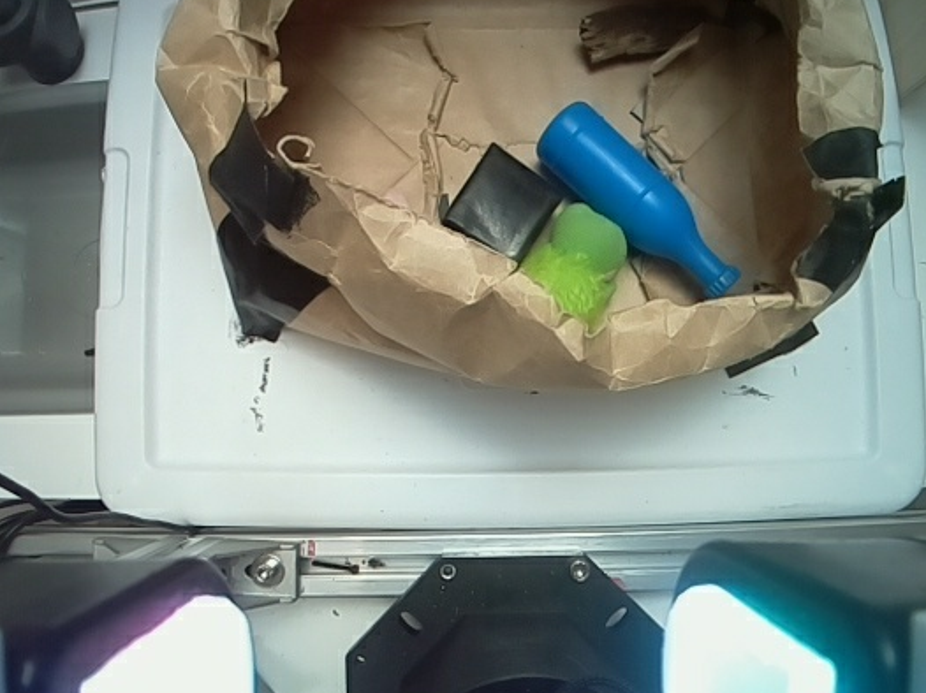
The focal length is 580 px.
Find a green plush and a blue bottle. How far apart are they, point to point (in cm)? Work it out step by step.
Green plush: at (576, 266), depth ≈ 25.4 cm
Blue bottle: at (583, 152), depth ≈ 25.7 cm
Offset in the image plane ≈ 5.3 cm
Depth offset = 25.7 - 25.4 = 0.3 cm
Distance = √(offset in the image plane² + depth offset²) = √(5.3² + 0.3²) = 5.3 cm
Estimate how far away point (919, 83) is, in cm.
26.4
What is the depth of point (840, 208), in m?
0.167
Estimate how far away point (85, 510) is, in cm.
29.4
